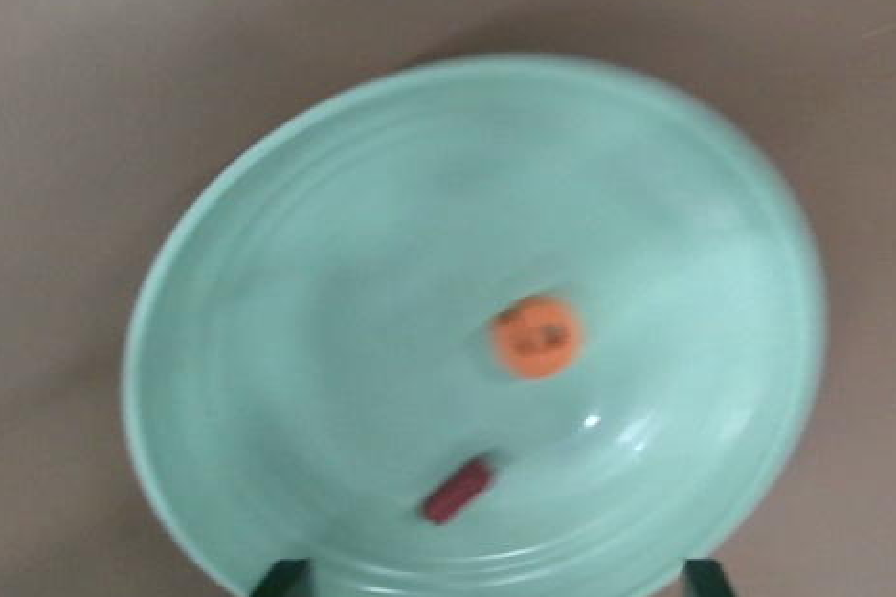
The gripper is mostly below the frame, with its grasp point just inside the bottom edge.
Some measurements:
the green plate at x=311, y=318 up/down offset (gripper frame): 0.054 metres up
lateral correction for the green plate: Left
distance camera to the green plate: 0.208 metres
